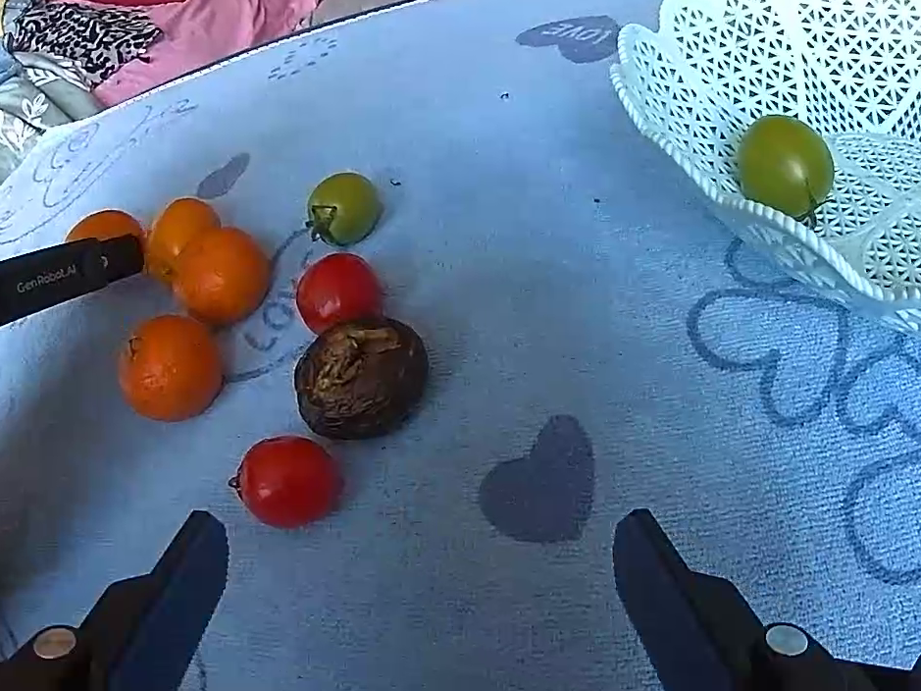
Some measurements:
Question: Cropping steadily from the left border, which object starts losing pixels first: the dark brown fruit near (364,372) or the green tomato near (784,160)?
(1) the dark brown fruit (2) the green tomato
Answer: (1)

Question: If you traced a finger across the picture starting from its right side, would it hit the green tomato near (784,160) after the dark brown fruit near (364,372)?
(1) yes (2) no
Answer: (2)

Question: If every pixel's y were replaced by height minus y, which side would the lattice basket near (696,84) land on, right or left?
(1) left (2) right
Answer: (2)

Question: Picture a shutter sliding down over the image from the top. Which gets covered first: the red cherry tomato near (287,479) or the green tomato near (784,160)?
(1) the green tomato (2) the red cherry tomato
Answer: (1)

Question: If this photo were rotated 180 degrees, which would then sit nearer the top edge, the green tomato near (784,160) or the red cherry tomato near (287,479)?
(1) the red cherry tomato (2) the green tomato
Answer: (1)

